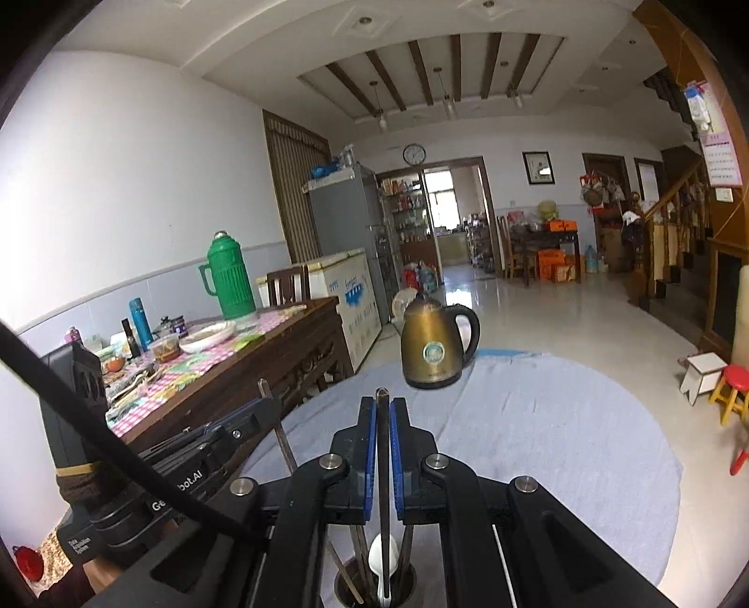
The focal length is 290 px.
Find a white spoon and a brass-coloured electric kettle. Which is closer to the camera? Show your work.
White spoon: at (375, 566), depth ≈ 21.0 cm
Brass-coloured electric kettle: at (433, 358), depth ≈ 66.7 cm
Depths: 21.0 < 66.7
Answer: white spoon
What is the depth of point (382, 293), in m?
3.019
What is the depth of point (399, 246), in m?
4.194
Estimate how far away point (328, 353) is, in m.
1.004
